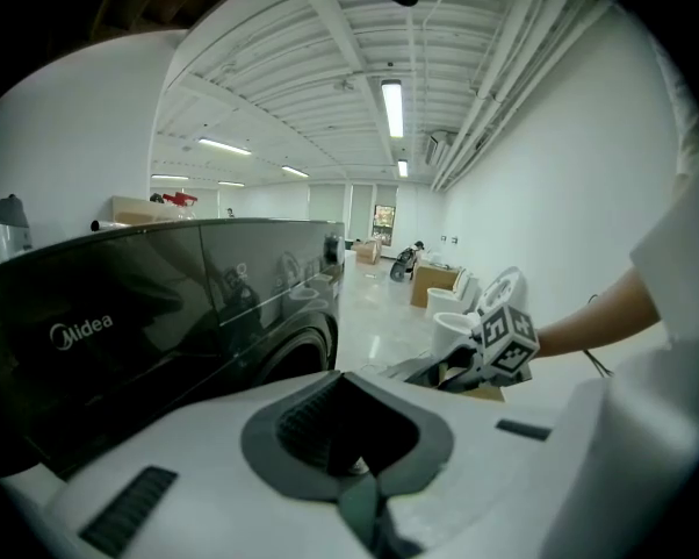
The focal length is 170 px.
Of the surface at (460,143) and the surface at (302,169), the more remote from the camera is the surface at (302,169).
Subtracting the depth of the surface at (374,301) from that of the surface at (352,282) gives 2 ft.
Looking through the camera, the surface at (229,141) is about 9 ft away.
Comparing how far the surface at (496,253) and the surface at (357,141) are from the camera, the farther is the surface at (357,141).
